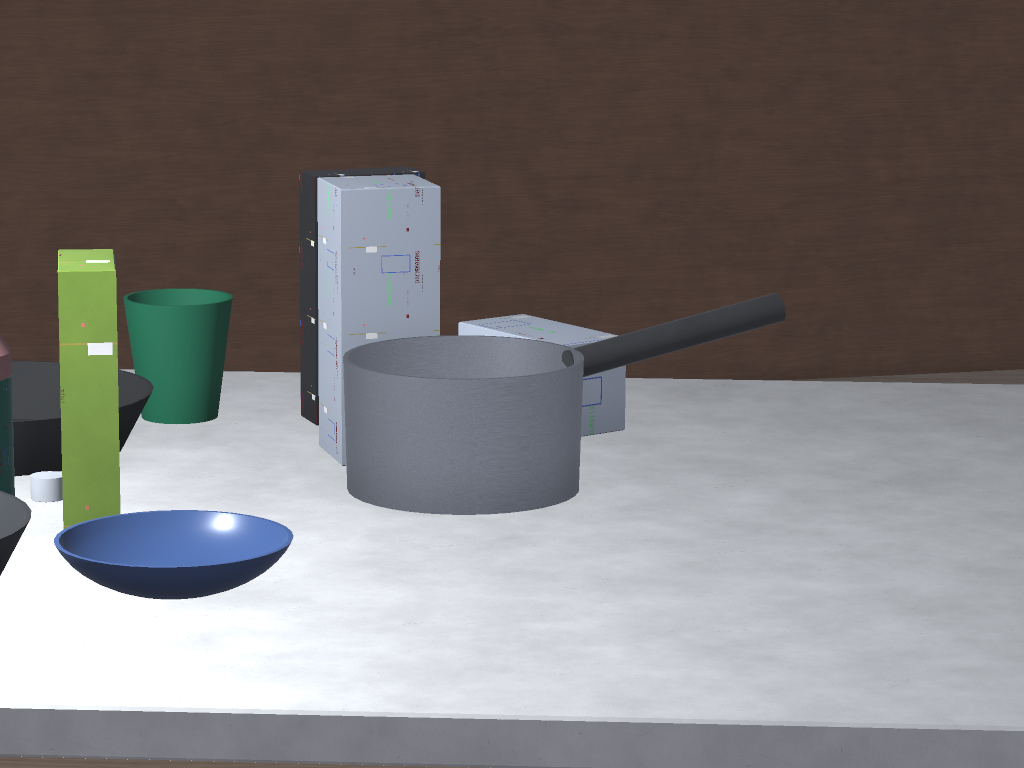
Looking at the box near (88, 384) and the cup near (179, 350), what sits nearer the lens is the box.
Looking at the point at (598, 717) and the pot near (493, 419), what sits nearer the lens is the point at (598, 717).
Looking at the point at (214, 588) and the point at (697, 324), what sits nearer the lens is the point at (214, 588).
